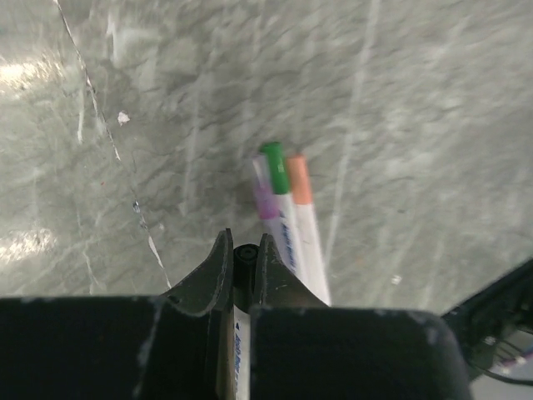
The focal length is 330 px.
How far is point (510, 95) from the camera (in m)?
0.277
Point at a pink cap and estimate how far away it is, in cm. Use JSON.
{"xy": [265, 200], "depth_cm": 20.2}
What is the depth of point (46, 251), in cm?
16.1
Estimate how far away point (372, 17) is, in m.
0.202
